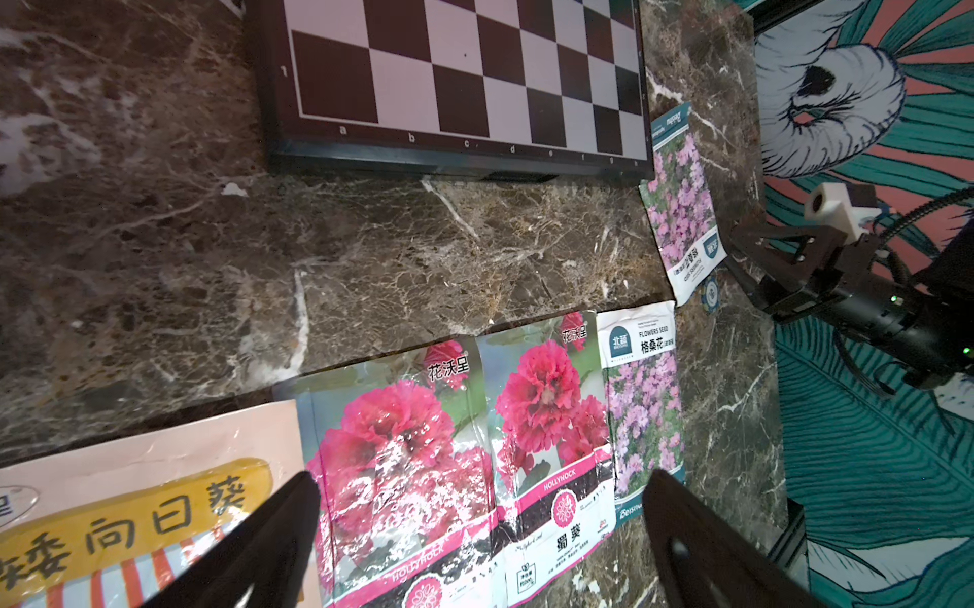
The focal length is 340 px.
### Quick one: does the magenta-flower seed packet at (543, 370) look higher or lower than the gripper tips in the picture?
higher

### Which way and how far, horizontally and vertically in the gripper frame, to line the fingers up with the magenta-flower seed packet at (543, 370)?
right: 4.5cm, then down: 6.5cm

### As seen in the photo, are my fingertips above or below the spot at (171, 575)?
above

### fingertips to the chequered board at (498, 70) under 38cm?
yep

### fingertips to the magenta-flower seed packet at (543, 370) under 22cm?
yep

